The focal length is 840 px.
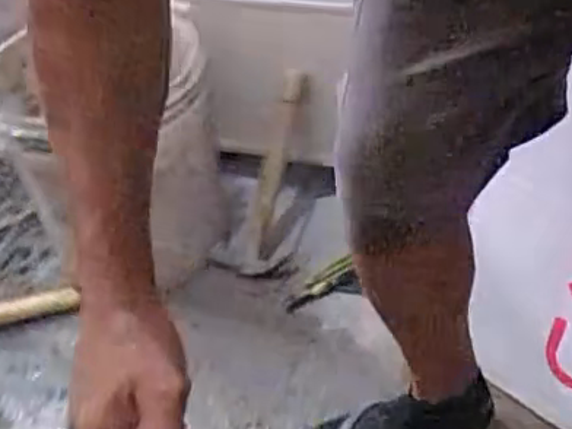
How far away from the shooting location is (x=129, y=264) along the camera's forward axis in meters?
0.525

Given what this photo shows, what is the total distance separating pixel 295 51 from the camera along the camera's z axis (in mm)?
1201

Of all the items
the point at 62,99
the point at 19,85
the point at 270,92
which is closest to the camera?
the point at 62,99

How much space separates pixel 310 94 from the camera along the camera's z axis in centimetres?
120.8

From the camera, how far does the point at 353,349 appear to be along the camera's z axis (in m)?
1.063

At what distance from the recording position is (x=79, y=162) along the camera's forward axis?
51.7 centimetres

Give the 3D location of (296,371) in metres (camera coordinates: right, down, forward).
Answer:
(0.014, 0.203, 1.076)

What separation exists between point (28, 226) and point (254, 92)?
0.425 m

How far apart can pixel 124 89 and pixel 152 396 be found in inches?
7.47

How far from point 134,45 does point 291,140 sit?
69.3 cm

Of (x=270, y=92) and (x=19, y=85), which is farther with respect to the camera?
(x=270, y=92)

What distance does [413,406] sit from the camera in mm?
969

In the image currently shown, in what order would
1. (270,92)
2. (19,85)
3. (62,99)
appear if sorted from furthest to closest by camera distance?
(270,92) → (19,85) → (62,99)

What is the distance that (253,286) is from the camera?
4.004 feet

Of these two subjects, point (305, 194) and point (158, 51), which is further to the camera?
point (305, 194)

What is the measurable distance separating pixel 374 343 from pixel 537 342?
201 millimetres

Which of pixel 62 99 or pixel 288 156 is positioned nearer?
pixel 62 99

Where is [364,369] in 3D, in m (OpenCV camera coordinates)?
(0.098, 0.195, 1.040)

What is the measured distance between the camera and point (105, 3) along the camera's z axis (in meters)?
0.514

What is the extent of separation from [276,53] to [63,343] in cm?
50.4

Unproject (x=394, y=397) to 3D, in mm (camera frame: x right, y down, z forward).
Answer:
(130, 220, 993)

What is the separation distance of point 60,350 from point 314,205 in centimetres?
41.5

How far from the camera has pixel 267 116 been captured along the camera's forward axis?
3.973 ft
